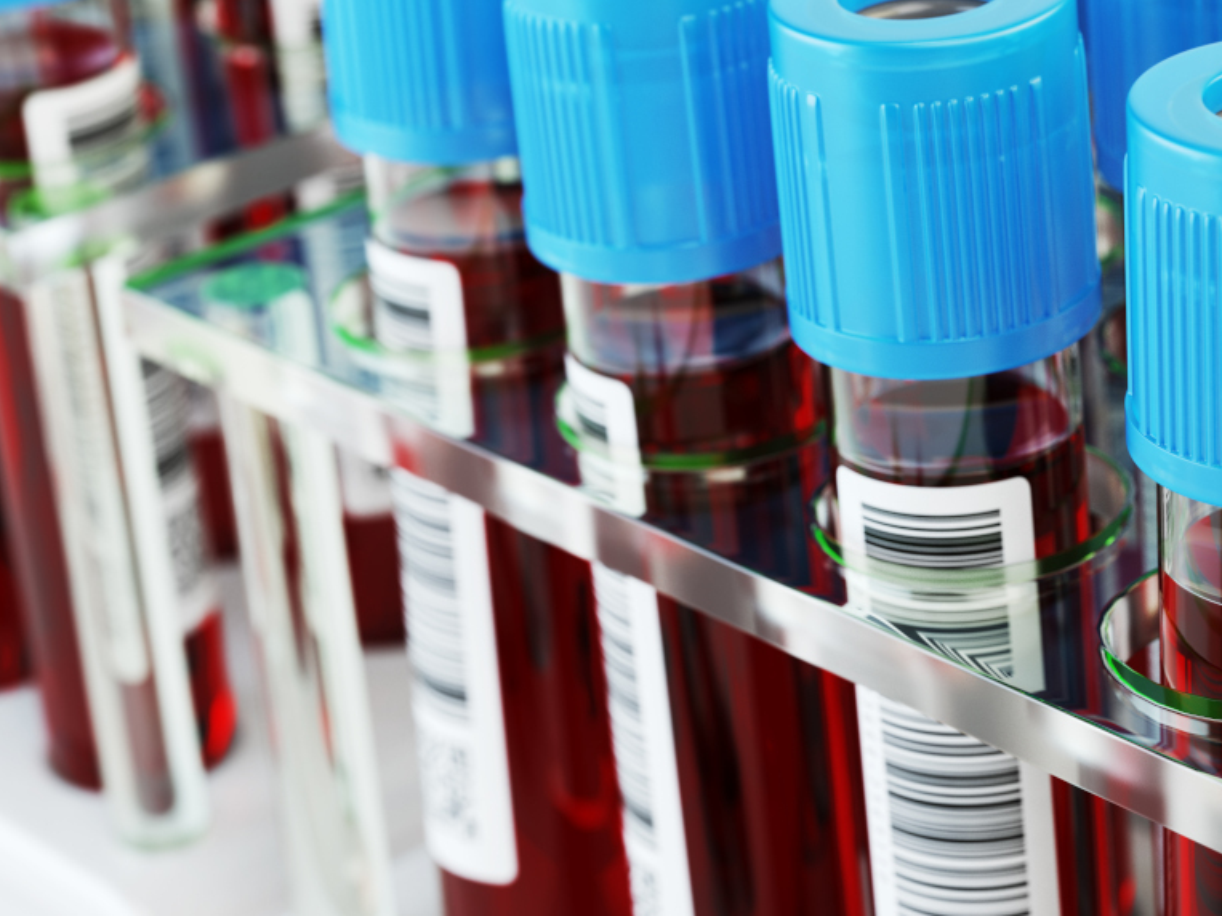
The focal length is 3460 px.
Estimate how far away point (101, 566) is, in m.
0.270
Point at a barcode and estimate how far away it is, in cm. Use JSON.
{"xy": [454, 682], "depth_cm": 24.0}
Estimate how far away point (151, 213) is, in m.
0.261
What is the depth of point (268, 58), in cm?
28.4
